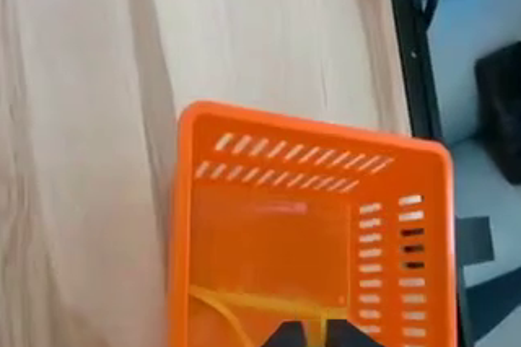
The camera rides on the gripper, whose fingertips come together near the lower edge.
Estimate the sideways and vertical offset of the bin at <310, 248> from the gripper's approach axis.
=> right 0.007 m and down 0.027 m
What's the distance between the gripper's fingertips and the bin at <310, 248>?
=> approximately 0.138 m
